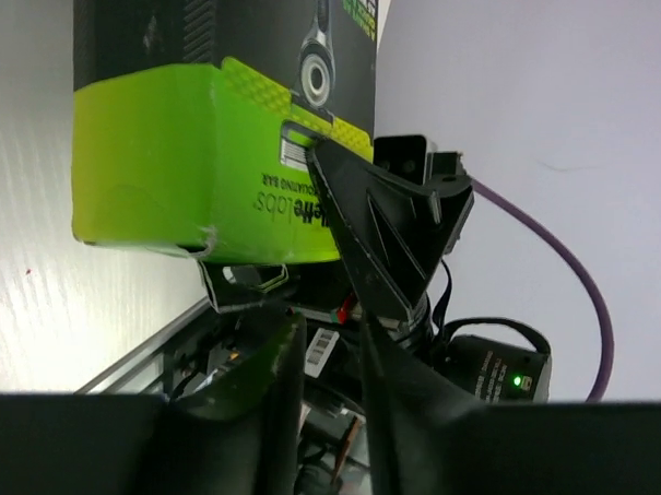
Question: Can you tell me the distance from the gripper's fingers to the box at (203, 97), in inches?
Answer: ~3.2 in

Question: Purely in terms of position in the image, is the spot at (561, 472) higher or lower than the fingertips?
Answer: lower

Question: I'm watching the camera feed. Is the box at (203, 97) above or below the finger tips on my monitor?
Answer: above

